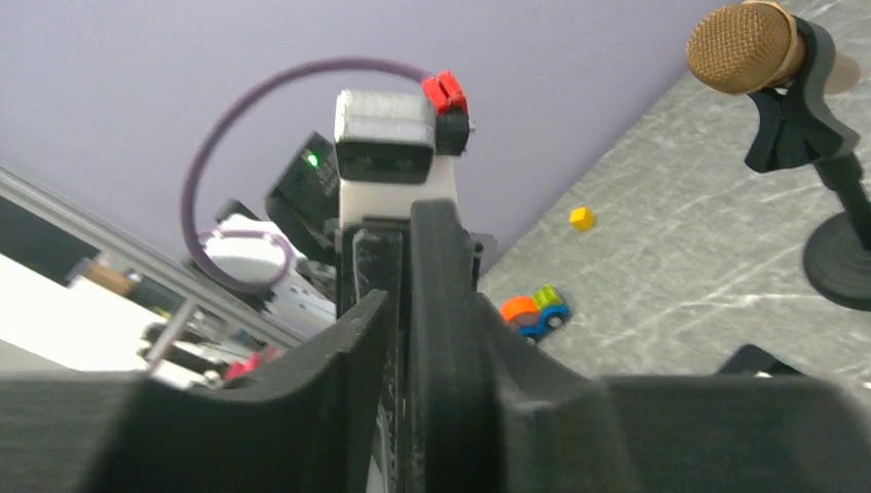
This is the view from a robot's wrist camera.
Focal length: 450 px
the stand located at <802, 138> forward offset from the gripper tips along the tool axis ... 0.146 m.
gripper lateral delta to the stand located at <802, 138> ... 0.229 m to the right.
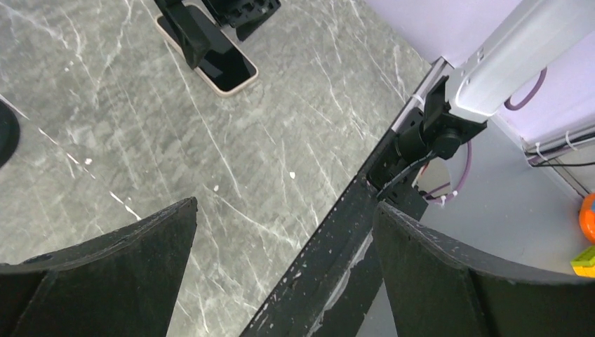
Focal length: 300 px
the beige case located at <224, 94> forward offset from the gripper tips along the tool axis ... 0.268 m.
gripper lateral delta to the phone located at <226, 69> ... 0.098 m to the left.
